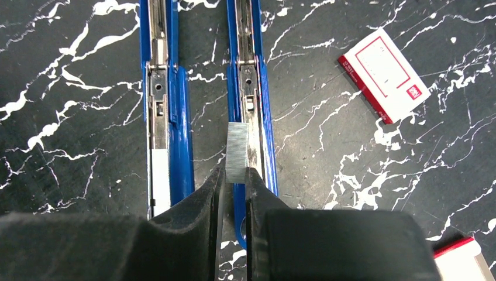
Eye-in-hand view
Can you estimate how wide the small white staple box @ (378,67) actually is? (Unit: cm) Round it.
Answer: 4 centimeters
What is the real-world size of the small white staple box @ (378,67) at its longest? (Unit: cm) Round it.
Answer: 7 centimeters
What's the depth of the small white staple box @ (378,67) in this frame? (Unit: cm) Round it.
Answer: 20 centimeters
how far away is the red label @ (414,92) from the camera in this shot
(Unit: cm) Round it.
Answer: 20 centimeters
